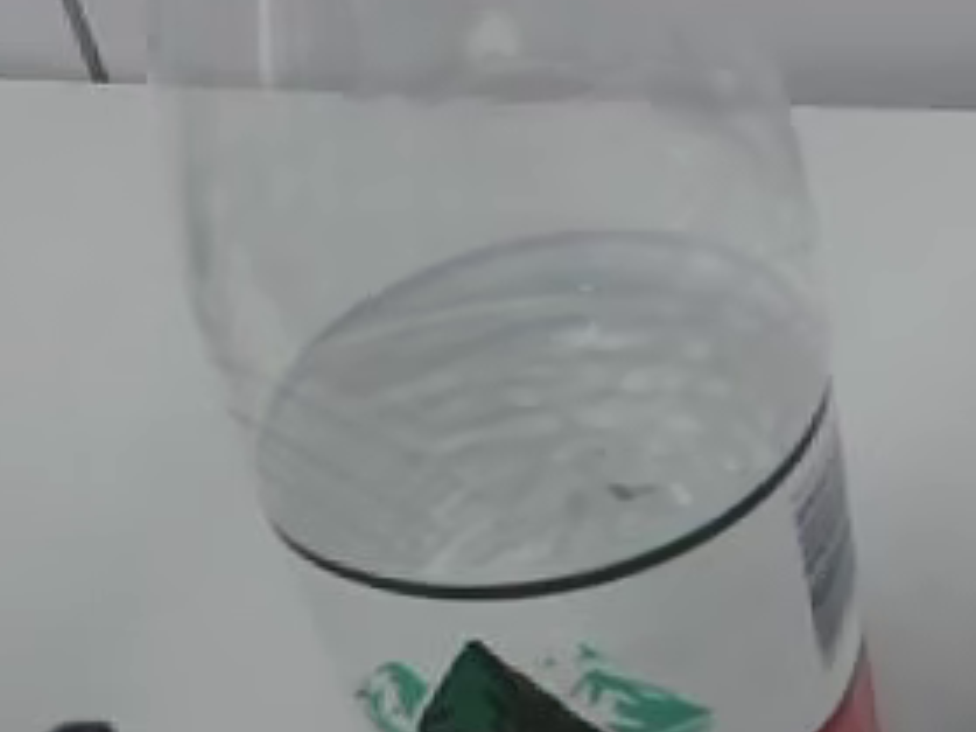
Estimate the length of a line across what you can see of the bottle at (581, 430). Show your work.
True size ≈ 5.8 cm
Opposite edges: (256, 484), (825, 390)
Size in the image = √((825 - 256)² + (484 - 390)²) = 577 px
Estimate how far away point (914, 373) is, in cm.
38.2
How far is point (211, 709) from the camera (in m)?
0.34
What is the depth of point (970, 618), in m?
0.32
